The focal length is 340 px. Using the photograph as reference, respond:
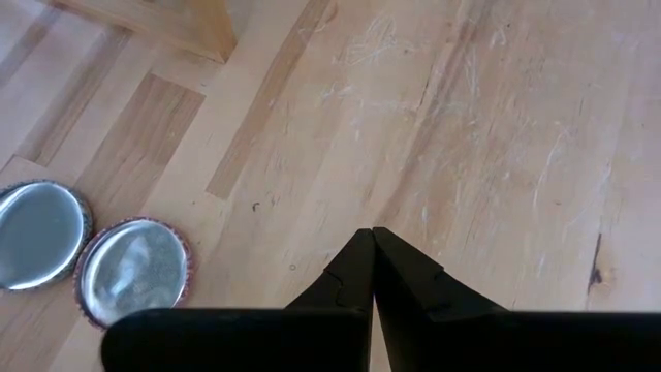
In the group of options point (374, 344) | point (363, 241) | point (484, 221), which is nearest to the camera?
point (363, 241)

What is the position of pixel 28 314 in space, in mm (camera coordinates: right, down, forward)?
(-165, 67, 179)

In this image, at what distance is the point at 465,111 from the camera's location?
22.3 cm

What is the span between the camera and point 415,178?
210 millimetres

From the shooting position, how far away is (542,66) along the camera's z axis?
23.5 cm

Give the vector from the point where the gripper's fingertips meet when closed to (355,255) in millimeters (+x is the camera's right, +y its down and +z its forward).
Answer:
(-4, -2, -25)

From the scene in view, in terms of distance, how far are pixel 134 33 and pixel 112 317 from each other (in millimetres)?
184

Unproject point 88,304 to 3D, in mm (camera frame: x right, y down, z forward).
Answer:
(-132, 61, 178)

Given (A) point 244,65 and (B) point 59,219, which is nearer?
(B) point 59,219

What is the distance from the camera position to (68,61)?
22.0 cm

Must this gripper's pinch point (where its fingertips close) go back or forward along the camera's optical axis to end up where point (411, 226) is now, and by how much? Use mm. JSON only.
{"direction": "forward", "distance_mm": 93}

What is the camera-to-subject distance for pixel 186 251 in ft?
0.605

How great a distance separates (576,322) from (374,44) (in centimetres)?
22.9

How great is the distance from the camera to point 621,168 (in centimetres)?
21.8

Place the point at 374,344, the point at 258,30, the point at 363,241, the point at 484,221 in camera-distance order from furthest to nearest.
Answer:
the point at 258,30 > the point at 484,221 > the point at 374,344 > the point at 363,241

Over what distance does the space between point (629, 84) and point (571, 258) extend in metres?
0.137

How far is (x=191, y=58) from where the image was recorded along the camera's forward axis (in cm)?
22.4

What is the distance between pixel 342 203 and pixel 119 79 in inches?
6.62

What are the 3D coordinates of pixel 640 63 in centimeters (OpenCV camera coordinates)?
(22.2, -9.1, 23.9)

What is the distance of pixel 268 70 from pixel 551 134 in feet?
0.638

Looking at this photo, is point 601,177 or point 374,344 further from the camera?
point 601,177

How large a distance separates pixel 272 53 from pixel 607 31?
24.6 cm

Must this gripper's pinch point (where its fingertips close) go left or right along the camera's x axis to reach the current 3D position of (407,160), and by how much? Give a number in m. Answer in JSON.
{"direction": "right", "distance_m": 0.037}

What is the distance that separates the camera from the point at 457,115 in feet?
0.729

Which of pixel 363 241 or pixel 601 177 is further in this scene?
pixel 601 177

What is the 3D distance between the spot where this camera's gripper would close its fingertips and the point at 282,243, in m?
0.096

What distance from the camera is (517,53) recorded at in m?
0.237
